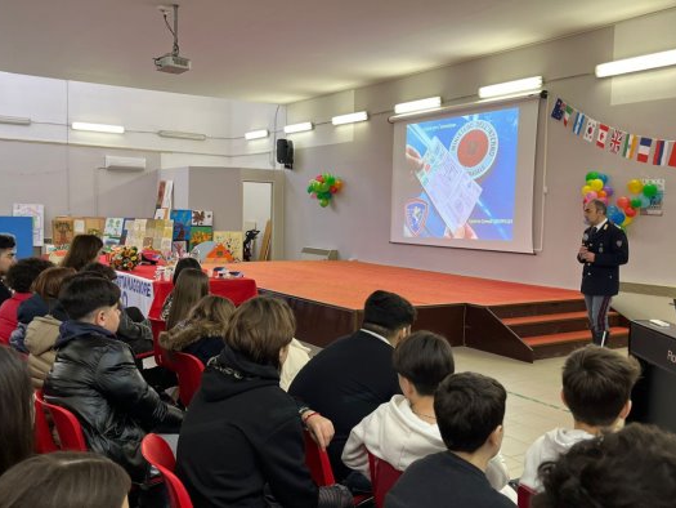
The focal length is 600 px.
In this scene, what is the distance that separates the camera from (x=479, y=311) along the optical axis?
6.08 m

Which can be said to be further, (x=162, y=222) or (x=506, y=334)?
(x=162, y=222)

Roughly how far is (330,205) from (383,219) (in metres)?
1.55

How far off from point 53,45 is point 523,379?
7426 millimetres

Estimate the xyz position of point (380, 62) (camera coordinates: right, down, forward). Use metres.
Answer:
(0.64, -2.87, 8.99)

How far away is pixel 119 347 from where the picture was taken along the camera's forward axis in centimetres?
224

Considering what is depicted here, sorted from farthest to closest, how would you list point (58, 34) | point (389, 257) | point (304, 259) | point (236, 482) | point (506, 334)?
point (304, 259)
point (389, 257)
point (58, 34)
point (506, 334)
point (236, 482)

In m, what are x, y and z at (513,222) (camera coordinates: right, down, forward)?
(2.37, -0.43, 8.06)

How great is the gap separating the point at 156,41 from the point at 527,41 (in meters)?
4.84

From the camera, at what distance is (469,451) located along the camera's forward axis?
1.44 meters

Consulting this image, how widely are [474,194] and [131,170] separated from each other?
8655mm

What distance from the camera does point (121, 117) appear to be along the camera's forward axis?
45.2 ft

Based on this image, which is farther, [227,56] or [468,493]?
[227,56]

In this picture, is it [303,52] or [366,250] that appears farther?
[366,250]

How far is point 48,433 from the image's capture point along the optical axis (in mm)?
2174

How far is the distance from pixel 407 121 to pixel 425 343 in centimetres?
828

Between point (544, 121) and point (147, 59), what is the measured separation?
5.73 meters

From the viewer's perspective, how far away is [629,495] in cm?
65

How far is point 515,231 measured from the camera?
8.02 meters

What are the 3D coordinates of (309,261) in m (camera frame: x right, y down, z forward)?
(-0.54, 0.14, 11.64)

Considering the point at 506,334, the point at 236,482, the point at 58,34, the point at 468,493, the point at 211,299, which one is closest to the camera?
the point at 468,493

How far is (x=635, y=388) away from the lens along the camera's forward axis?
3.62 metres

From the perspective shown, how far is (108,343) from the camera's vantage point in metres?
2.22
